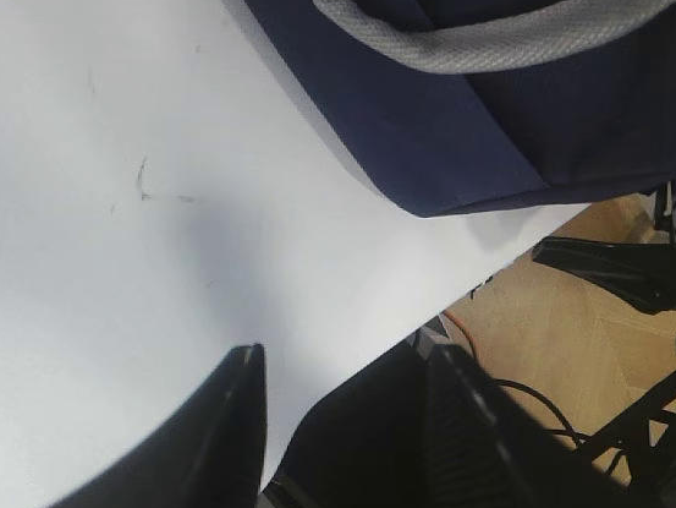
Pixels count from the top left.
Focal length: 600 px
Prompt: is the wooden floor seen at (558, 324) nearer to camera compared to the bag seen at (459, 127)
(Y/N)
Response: N

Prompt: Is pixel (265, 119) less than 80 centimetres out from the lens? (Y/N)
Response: Y

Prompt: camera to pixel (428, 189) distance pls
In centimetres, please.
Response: 29.5 centimetres

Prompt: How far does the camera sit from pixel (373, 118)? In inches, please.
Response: 11.2 inches

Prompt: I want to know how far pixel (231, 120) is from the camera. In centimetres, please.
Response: 32.4 centimetres

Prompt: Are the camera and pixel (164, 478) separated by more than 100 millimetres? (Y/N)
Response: N

